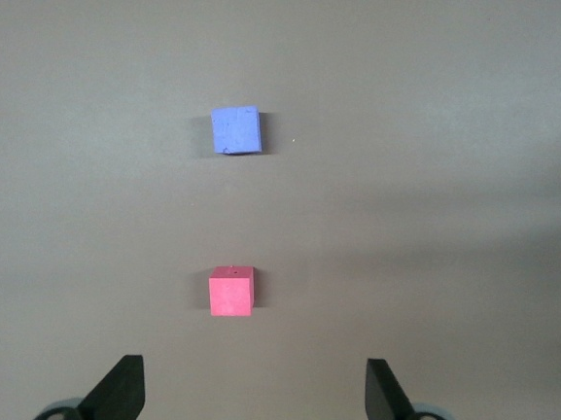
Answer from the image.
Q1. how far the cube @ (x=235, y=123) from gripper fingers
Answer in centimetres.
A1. About 41.0 cm straight-line.

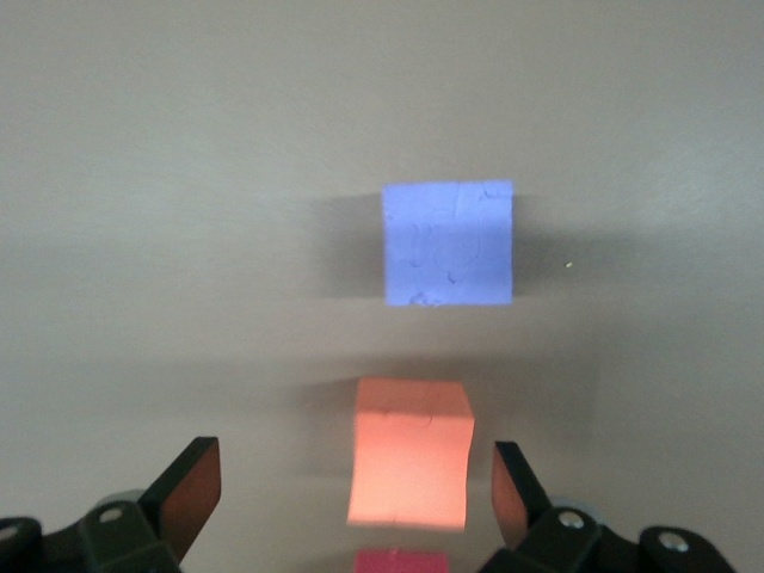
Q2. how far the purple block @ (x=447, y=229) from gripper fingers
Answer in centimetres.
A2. About 11.9 cm straight-line.

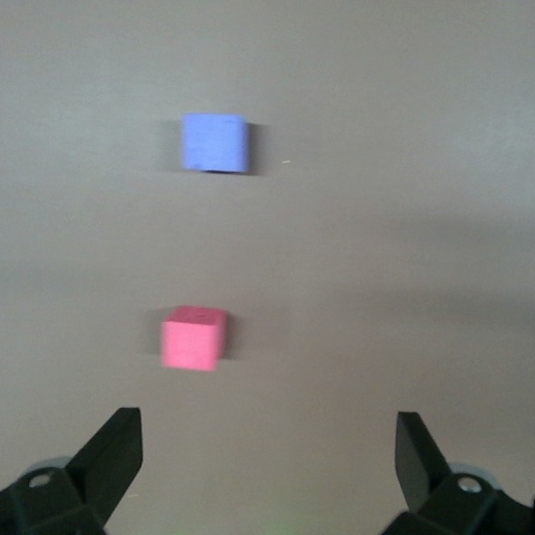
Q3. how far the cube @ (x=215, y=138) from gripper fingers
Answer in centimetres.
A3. About 37.4 cm straight-line.

